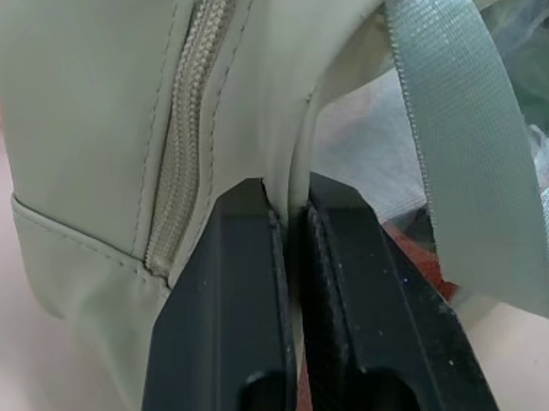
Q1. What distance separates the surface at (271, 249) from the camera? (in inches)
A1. Looks like 2.8 in.

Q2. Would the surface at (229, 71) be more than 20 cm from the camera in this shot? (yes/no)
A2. No

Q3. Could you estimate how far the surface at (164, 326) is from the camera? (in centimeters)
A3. It's about 6.6 cm away.

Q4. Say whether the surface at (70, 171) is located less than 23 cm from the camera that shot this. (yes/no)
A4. Yes

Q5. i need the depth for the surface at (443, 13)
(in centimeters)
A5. It's roughly 9.2 cm from the lens.

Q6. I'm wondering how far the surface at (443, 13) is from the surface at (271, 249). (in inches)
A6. About 2.0 in, straight-line.

